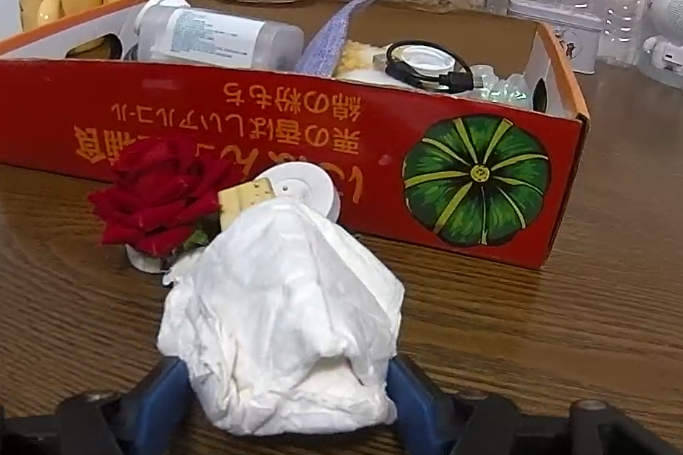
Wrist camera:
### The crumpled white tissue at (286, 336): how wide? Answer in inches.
about 2.4 in

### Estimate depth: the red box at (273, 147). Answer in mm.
about 228 mm

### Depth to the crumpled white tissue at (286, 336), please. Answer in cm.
about 11.7 cm

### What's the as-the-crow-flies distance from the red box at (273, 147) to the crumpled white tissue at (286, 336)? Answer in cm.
about 12.7 cm

